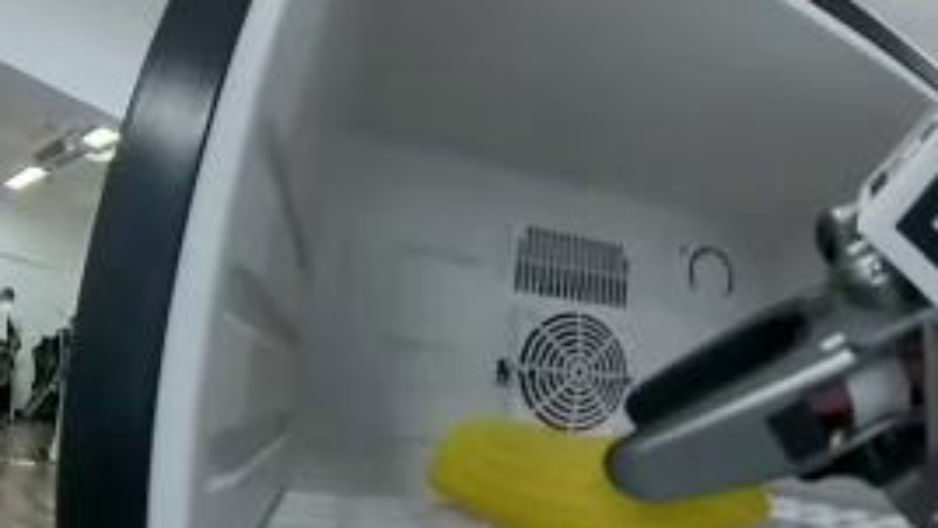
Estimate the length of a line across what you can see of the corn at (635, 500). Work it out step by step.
Real size ≈ 16.2 cm
Endpoints: (432, 460), (761, 526)
Size in pixels = √((761 − 432)² + (526 − 460)²) = 336 px
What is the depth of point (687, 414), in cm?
18.2
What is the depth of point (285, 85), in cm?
13.6
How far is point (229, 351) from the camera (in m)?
0.123
